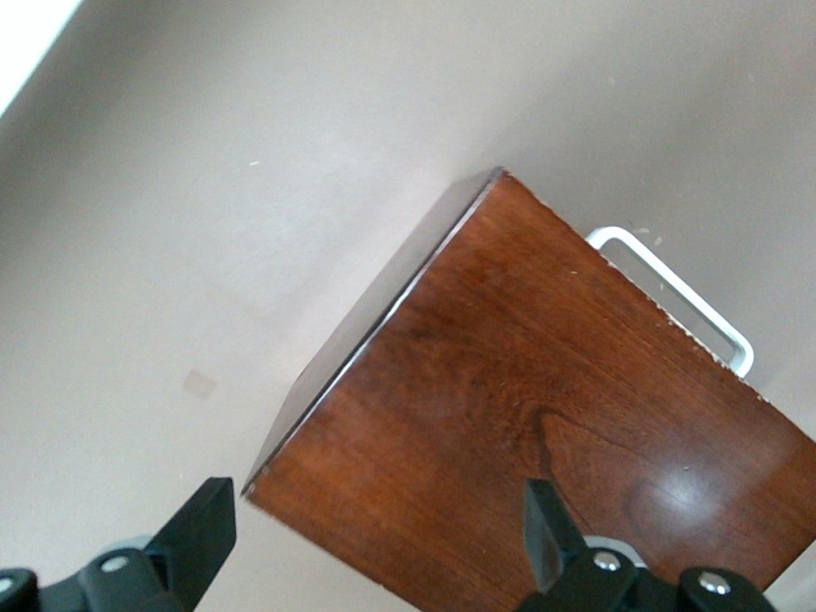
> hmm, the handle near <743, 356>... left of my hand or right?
right
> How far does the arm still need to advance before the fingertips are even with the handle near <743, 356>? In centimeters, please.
21.5 cm
